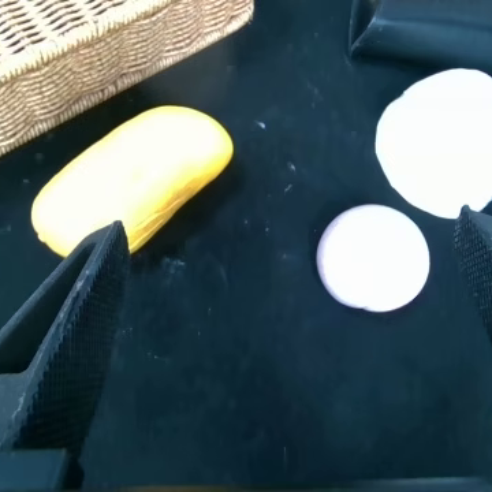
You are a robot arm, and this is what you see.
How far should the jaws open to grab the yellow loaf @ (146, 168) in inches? Roughly 2.2 inches
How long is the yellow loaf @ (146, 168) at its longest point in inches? Roughly 4.4 inches
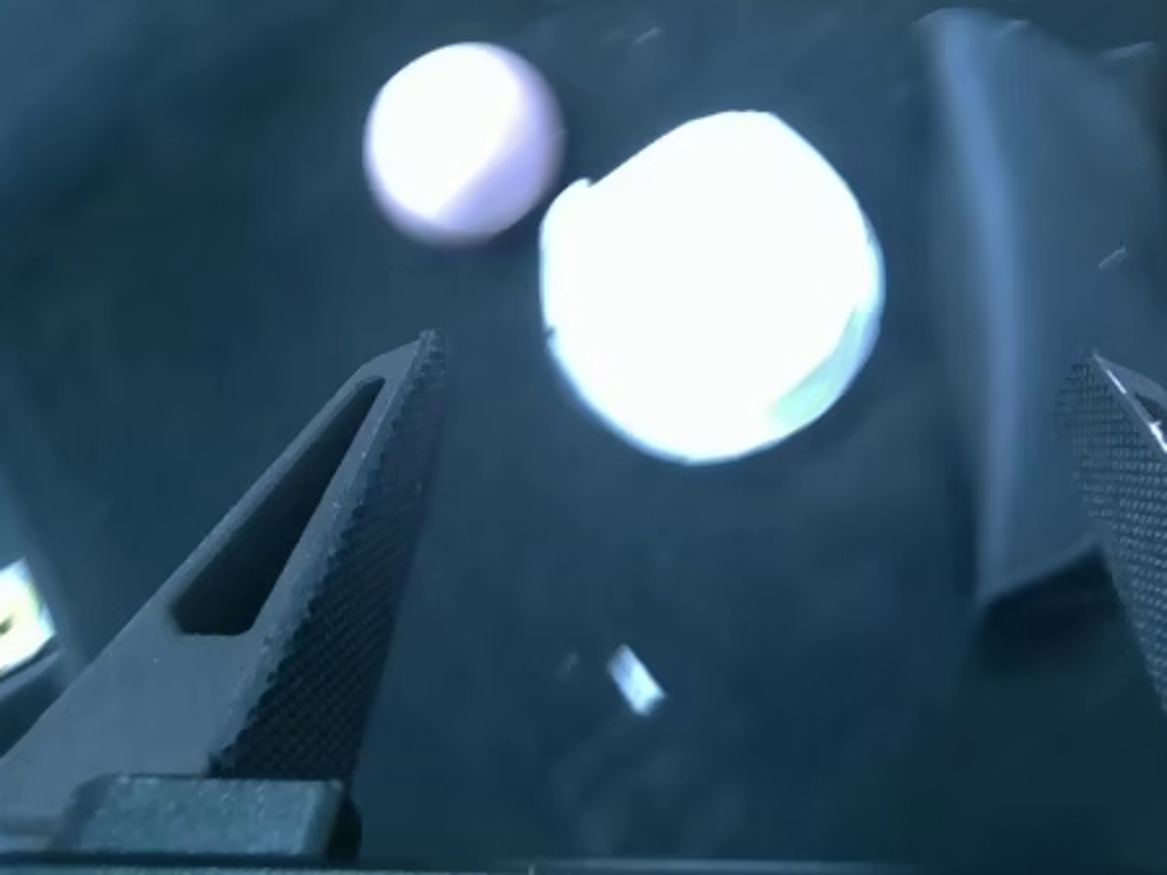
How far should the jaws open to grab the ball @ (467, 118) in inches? Roughly 2.9 inches
